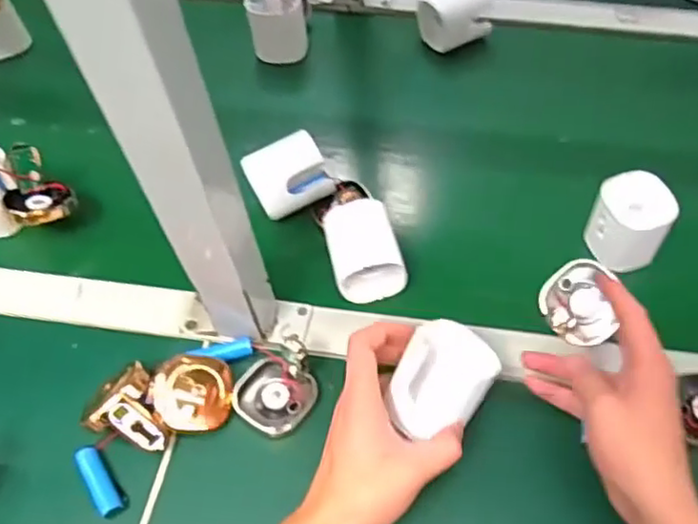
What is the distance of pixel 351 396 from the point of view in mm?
408

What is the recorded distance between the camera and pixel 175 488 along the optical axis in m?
0.461

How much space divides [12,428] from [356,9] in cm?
55.1

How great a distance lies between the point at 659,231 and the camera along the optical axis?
0.504 meters

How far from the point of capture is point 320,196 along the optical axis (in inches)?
22.46

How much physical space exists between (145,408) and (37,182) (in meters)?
0.247

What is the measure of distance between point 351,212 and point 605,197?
20.6 cm

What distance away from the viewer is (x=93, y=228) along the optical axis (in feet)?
1.952

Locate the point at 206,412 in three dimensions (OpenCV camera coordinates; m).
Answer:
(-0.101, 0.108, 0.475)

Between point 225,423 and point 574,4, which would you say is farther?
point 574,4

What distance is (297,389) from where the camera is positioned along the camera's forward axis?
490mm

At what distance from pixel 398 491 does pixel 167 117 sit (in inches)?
9.56

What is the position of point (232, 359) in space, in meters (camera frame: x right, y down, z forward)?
(-0.087, 0.074, 0.498)

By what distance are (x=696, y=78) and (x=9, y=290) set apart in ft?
2.337

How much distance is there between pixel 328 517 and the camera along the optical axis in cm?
37.5

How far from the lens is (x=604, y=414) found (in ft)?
1.231

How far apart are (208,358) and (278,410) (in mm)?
66

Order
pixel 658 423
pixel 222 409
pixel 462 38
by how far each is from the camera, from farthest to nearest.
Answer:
pixel 462 38, pixel 222 409, pixel 658 423

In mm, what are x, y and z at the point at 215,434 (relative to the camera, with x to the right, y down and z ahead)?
(-95, 125, 478)

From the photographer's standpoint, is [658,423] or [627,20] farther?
[627,20]

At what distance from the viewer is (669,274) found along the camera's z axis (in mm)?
799

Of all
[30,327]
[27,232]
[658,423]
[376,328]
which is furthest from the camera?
[27,232]

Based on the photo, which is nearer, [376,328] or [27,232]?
[376,328]
